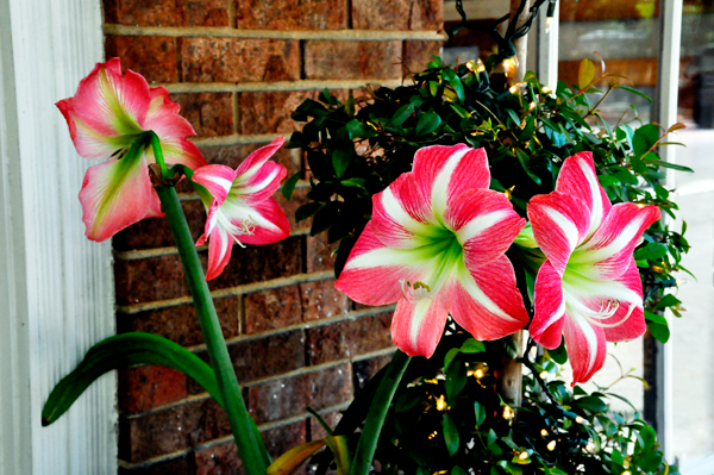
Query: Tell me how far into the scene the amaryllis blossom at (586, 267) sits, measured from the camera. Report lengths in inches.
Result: 31.8 in
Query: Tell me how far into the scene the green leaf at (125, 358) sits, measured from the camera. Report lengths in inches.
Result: 41.3 in
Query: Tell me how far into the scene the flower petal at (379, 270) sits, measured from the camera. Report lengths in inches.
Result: 32.0 in
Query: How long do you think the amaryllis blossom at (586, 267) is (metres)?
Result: 0.168 m
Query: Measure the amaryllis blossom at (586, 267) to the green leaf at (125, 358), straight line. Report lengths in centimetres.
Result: 47.6 cm
